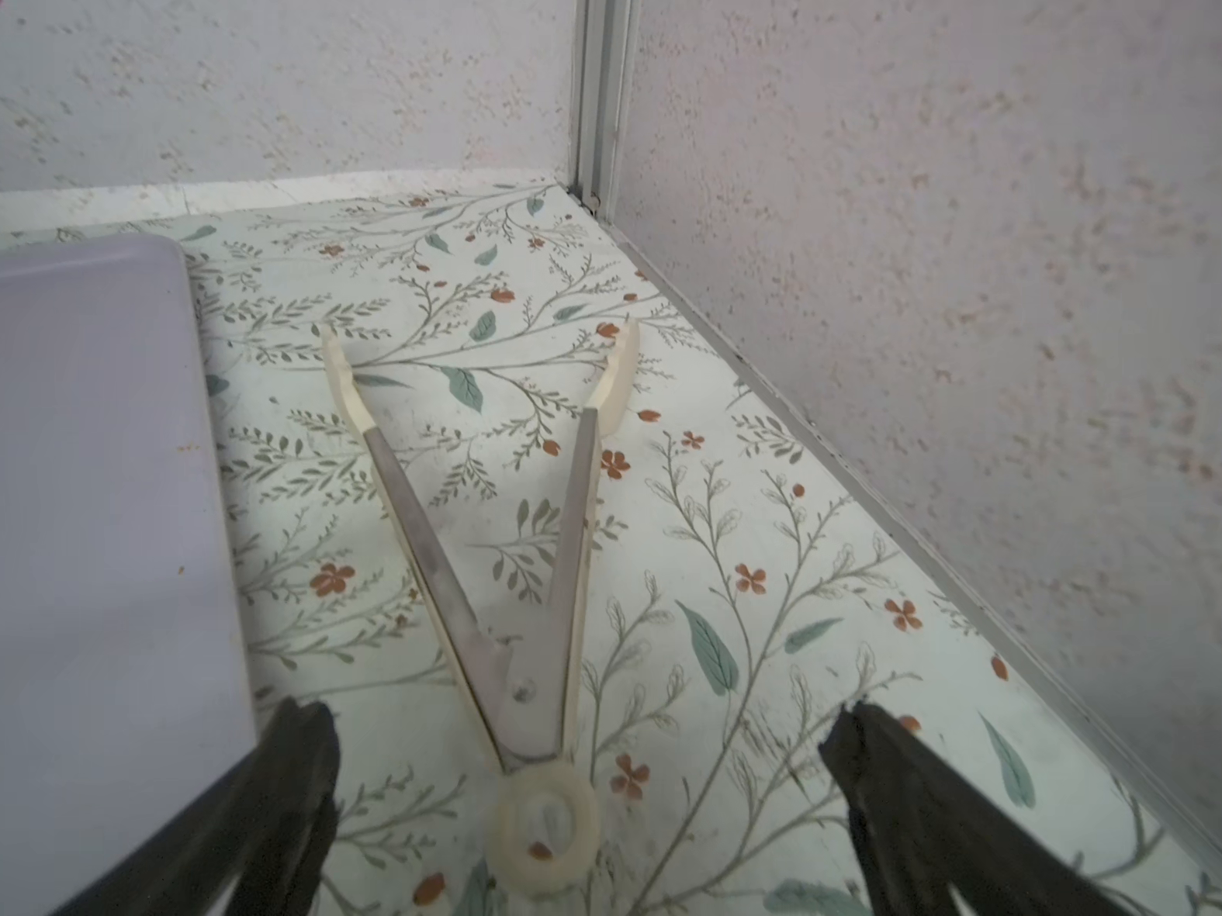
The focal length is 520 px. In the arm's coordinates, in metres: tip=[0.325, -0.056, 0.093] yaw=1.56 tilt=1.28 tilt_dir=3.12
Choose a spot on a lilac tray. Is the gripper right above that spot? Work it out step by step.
Lilac tray: pixel (54, 704)
Spot straight below the gripper: (583, 789)
Gap right in the image ≈ -0.161 m
Gap up in the image ≈ 0.031 m
Image right, in the arm's axes = (cos(yaw), sin(yaw)) = (cos(1.56), sin(1.56)) = (0.011, 1.000)
Image up, in the arm's axes = (-sin(yaw), cos(yaw)) = (-1.000, 0.011)
Move = gap right × image right + gap up × image up = -0.161 × (0.011, 1.000) + 0.031 × (-1.000, 0.011) = (-0.033, -0.161) m
Goal = tip + move = (0.325, -0.056) + (-0.033, -0.161) = (0.292, -0.217) m
Length of the move = √((-0.033)² + (-0.161)²) = 0.164 m
Lined up (within 0.02 m)? 0.164 ≥ 0.02, so no
